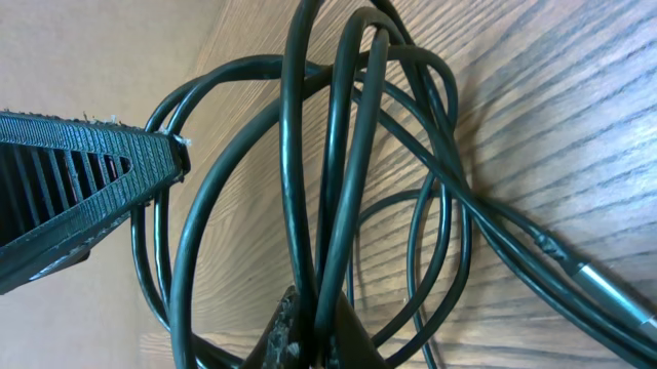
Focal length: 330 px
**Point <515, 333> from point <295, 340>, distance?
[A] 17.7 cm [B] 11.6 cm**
B

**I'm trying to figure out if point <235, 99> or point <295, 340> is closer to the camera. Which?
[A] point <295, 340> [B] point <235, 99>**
A

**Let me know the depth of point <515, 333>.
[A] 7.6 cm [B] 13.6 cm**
B

